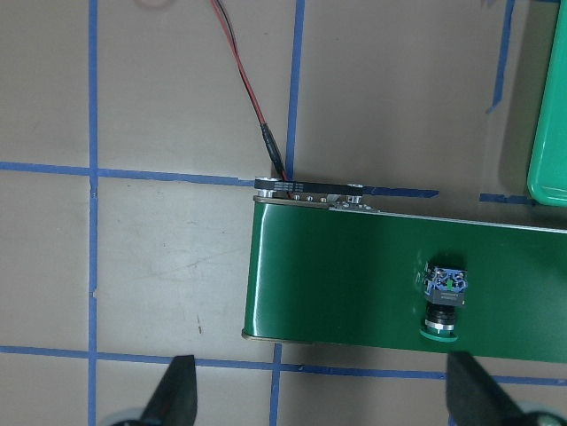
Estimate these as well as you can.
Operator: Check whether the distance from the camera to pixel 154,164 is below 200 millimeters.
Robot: No
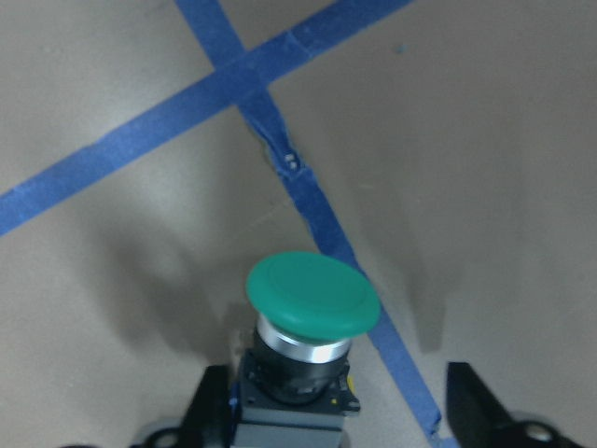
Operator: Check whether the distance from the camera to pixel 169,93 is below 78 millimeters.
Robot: No
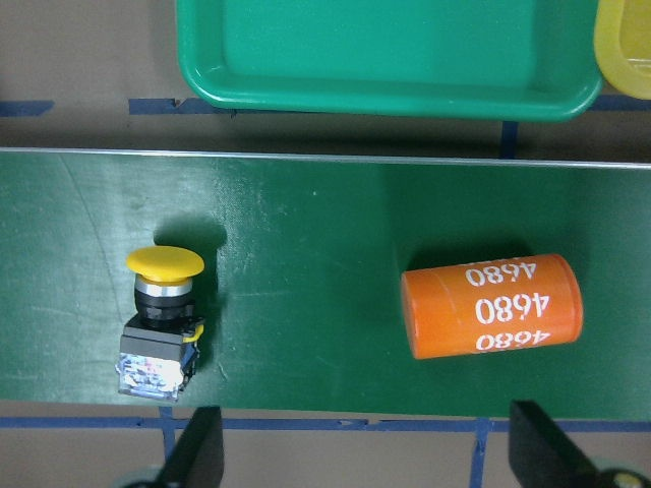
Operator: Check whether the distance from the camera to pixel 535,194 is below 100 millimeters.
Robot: No
